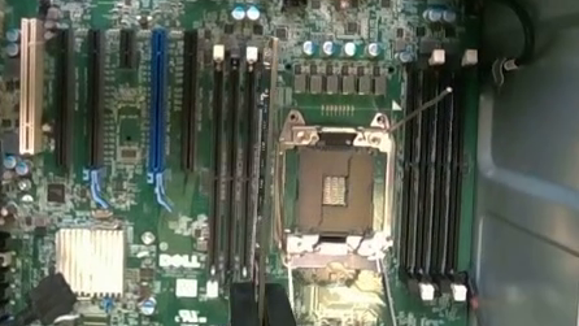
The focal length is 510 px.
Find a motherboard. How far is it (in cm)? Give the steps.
Pixel: (220, 125)
Opposite edges: (2, 173), (474, 142)
Span in the image = sqrt((474 - 2)^2 + (173 - 142)^2) = 473 px
Physical span: about 30.7 cm
Depth = focal length * physical span / span in the image = 510 * 30.7 / 473 = 33.1 cm
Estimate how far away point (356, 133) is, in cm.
33.2
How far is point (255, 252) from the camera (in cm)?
33.5
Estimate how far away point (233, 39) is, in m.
0.333
